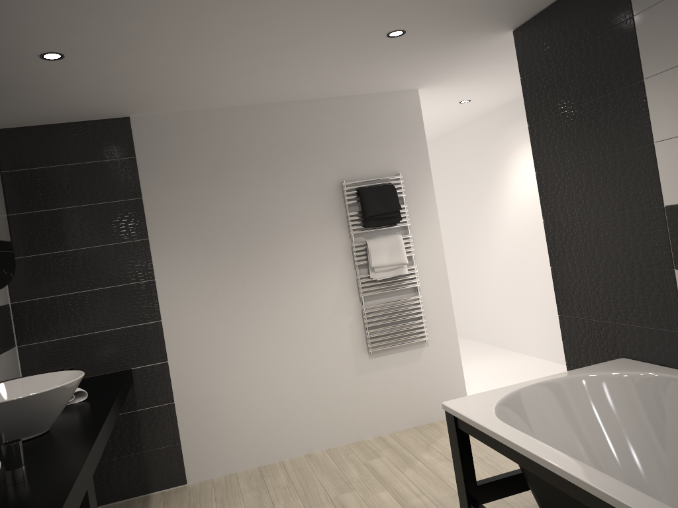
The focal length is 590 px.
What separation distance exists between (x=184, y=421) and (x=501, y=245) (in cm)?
373

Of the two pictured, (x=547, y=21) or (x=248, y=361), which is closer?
(x=547, y=21)

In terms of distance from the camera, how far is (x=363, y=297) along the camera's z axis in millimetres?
4312

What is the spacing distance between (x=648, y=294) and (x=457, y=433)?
110 centimetres

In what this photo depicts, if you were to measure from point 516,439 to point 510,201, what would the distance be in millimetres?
4087

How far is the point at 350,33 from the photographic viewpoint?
3.04 m

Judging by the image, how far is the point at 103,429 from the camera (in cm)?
254

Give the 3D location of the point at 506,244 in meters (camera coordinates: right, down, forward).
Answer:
(1.74, 0.10, 6.09)

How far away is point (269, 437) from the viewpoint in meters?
4.12

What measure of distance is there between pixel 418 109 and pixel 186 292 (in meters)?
2.20

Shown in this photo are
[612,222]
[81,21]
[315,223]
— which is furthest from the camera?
[315,223]

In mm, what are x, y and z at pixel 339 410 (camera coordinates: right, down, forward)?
(7, 1275, 4254)

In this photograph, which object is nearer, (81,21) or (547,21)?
(81,21)

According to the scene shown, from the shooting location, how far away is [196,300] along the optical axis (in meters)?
4.03

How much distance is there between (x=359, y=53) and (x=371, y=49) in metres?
0.08

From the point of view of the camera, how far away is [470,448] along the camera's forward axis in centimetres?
260

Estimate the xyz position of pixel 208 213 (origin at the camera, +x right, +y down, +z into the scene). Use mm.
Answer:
(-904, -149, 4078)

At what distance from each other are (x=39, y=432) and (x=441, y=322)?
286cm

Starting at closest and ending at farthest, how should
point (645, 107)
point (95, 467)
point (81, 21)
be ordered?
1. point (95, 467)
2. point (81, 21)
3. point (645, 107)

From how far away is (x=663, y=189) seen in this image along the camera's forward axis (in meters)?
2.55

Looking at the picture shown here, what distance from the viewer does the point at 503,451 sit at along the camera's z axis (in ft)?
7.24

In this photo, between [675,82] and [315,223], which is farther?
[315,223]

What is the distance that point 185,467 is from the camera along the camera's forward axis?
3965 millimetres
